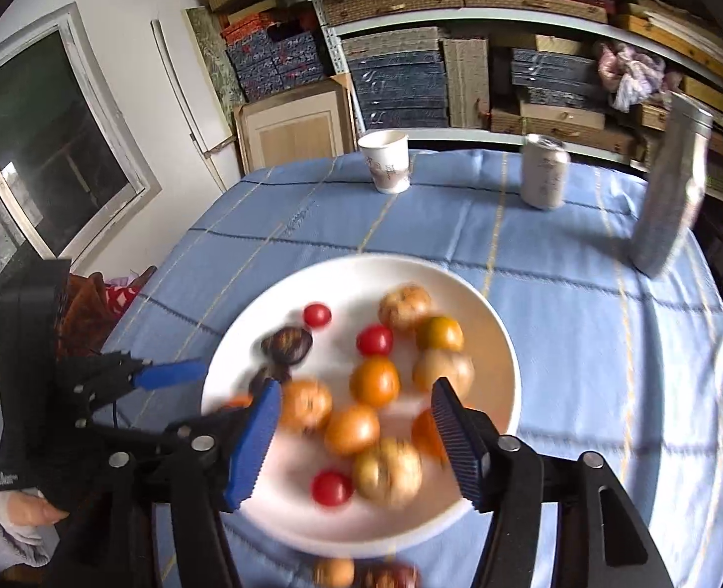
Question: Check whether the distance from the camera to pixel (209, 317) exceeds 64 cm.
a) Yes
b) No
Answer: b

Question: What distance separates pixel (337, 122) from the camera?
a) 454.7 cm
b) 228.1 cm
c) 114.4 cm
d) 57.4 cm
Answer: c

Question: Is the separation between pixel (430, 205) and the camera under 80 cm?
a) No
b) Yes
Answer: b

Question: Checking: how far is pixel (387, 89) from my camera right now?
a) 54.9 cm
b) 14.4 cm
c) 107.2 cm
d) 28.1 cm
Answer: c

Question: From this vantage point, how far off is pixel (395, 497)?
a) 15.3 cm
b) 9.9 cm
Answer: a

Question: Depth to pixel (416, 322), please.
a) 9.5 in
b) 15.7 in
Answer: a

